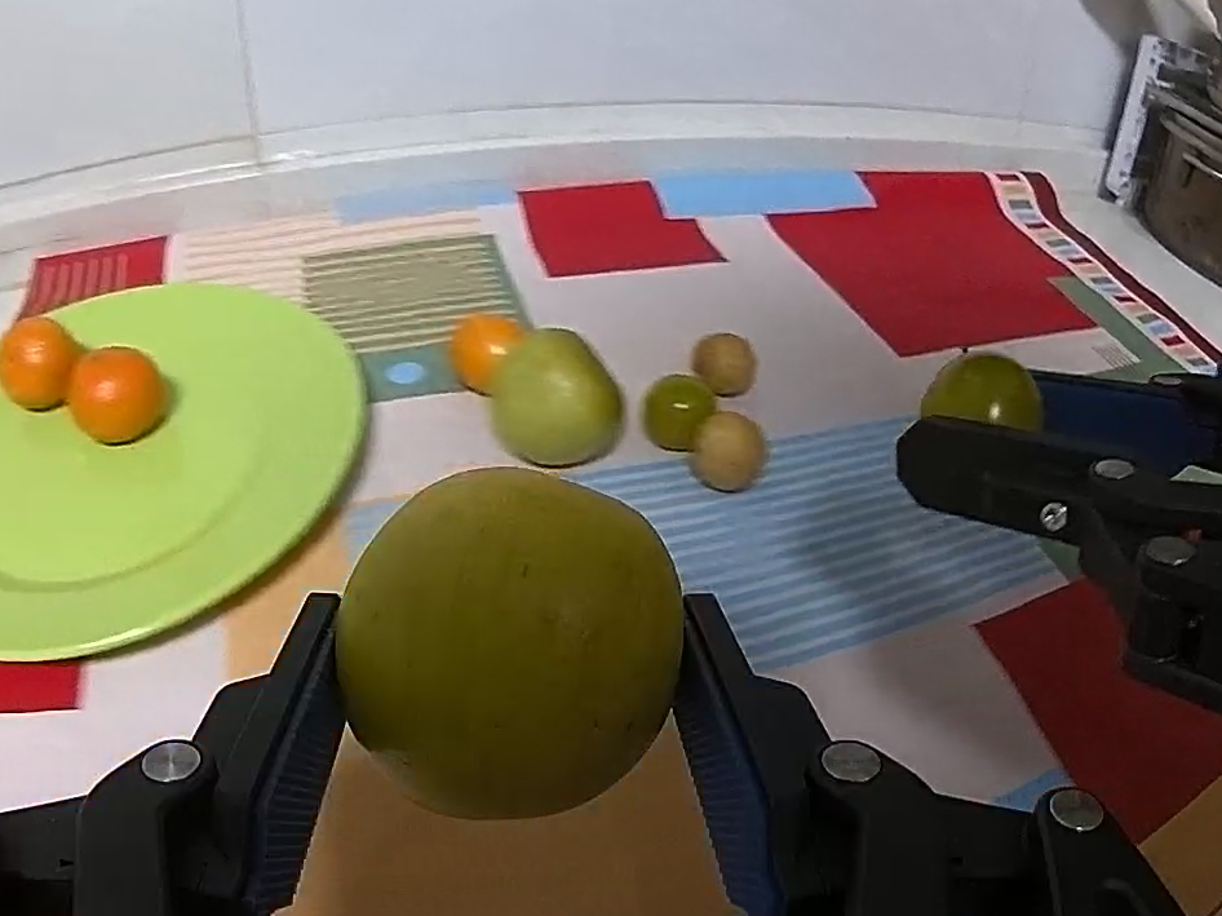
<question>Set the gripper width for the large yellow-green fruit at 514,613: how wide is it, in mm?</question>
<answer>44</answer>
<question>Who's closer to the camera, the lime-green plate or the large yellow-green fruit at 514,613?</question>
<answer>large yellow-green fruit</answer>
